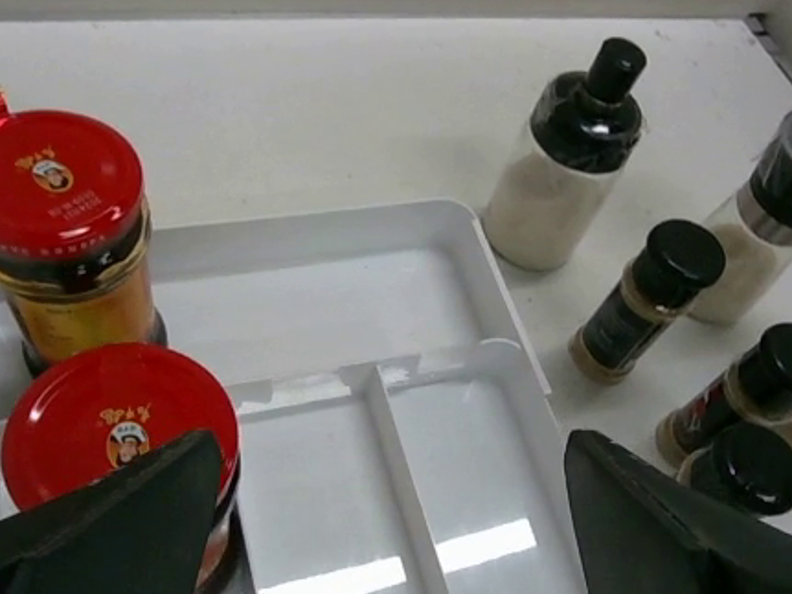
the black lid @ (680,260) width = 4.5 centimetres.
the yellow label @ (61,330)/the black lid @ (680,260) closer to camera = The yellow label.
